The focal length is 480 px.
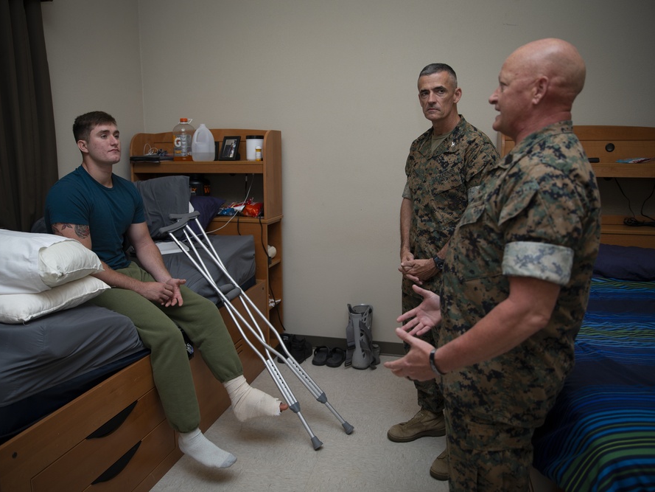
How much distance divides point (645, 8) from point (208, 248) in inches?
111

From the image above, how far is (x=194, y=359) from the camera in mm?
2176

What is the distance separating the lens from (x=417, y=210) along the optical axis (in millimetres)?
2194

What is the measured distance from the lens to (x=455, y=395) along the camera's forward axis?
1.24 m

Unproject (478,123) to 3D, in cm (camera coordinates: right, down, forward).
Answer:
(93, -75, 298)

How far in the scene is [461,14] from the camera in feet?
9.58

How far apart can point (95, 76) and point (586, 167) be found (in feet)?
9.49

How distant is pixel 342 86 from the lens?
313 cm

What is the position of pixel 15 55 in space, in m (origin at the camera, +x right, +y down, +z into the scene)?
(-1.51, -0.92, 2.34)

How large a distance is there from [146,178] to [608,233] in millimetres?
2981

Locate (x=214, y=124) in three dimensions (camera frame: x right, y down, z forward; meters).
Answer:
(-0.78, -0.85, 3.36)

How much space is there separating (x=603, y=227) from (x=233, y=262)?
2.18m

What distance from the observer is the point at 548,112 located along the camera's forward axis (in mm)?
1090

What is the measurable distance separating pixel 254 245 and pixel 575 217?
229cm

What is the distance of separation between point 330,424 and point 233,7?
2672 millimetres

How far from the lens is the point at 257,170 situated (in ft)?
9.92

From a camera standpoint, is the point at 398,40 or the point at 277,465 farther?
the point at 398,40

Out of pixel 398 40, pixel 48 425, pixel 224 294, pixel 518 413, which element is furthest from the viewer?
pixel 398 40

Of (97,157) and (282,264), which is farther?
(282,264)

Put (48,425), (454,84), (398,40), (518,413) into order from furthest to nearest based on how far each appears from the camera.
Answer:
(398,40), (454,84), (48,425), (518,413)

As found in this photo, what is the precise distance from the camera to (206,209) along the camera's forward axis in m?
3.03

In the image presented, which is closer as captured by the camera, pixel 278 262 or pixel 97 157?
pixel 97 157

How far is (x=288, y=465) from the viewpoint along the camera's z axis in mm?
2088
